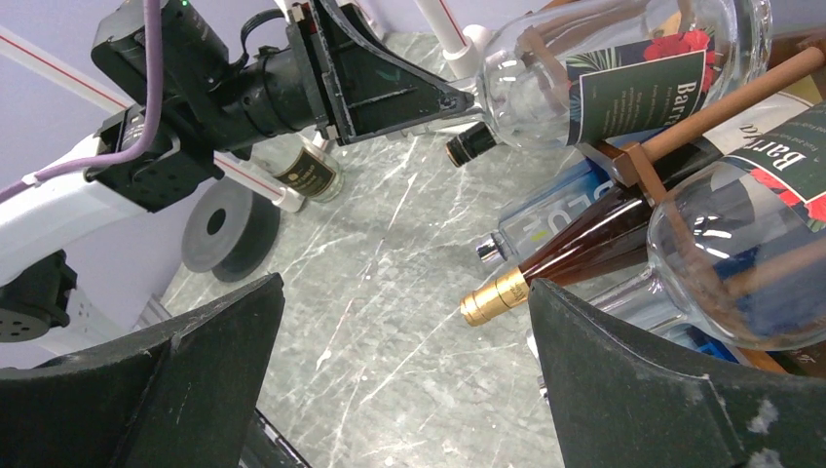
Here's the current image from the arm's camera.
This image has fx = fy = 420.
Estimate how much forward motion is left before the fingertips come level with the wine bottle near <592, 75>. (in centimeters) Just the number.
=> 14.9
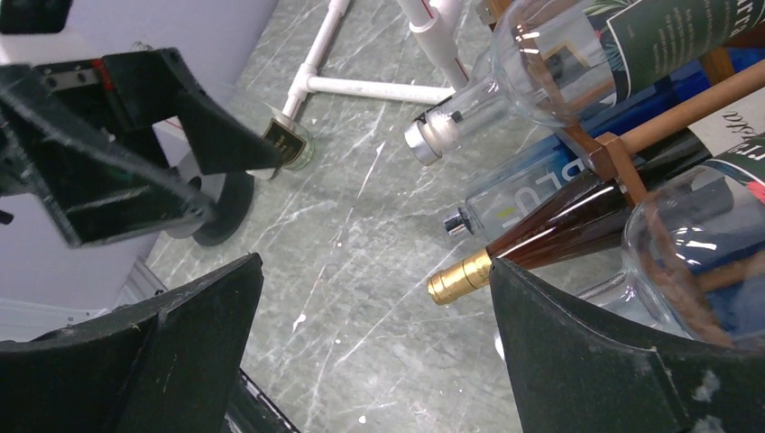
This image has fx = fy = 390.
Estimate how much forward motion is left before the fingertips come level with the bottle near <577, 53>. (in centimeters) Just the number.
=> 12.8
